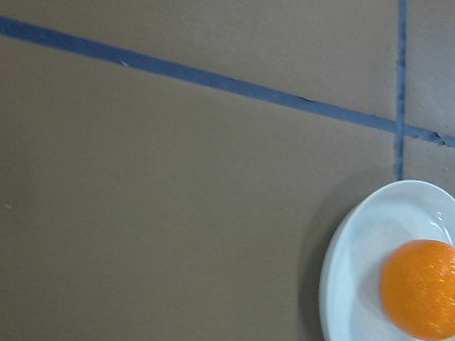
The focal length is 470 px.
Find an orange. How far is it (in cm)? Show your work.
Location: (431, 291)
Edges: (422, 339), (434, 240)
Apparent size = sqrt((434 - 422)^2 + (339 - 240)^2) = 100 px
Physical size ≈ 7.9 cm
Distance from the camera = focal length * physical size / apparent size = 470 * 7.9 / 100 = 37.1 cm
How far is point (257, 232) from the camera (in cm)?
32.9
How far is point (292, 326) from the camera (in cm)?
34.1
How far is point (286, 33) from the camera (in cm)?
34.5
